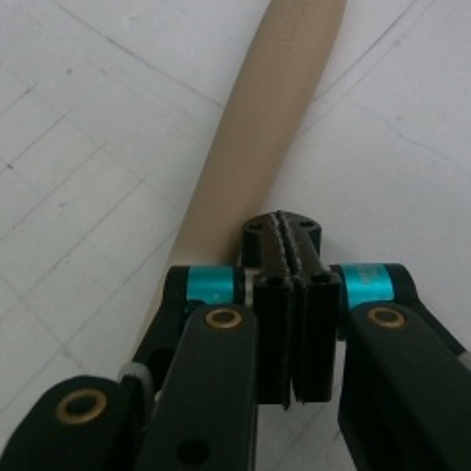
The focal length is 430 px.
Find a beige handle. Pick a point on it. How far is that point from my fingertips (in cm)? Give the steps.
Where the fingertips would meet: at (266, 259), depth ≈ 11.2 cm
Beige handle: at (287, 57), depth ≈ 10.5 cm
Forward = object depth - fingertip depth = 10.5 - 11.2 = -0.7 cm
Right of the fingertips ≈ 0.5 cm
Down from the fingertips ≈ -5.0 cm
Distance = √(forward² + right² + down²) = √((-0.7)² + 0.5² + (-5.0)²) = 5.1 cm
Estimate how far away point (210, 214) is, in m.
0.097
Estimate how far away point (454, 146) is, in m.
0.119
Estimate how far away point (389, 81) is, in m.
0.129
